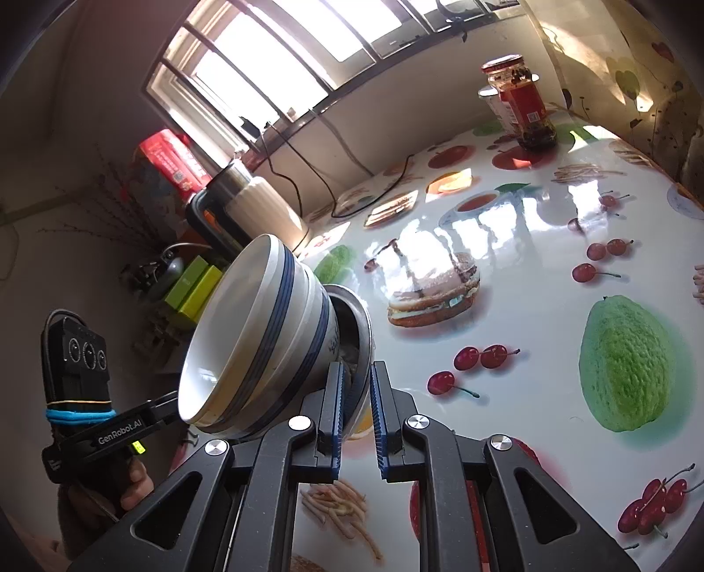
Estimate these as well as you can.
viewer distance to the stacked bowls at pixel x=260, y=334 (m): 0.092
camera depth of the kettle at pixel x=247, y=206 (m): 0.460
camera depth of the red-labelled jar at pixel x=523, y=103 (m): 0.221
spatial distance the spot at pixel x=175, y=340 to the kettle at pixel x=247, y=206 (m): 0.649
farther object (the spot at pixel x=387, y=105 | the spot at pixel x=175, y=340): spot at pixel x=175, y=340
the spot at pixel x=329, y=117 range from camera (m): 0.537
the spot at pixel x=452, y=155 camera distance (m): 0.412
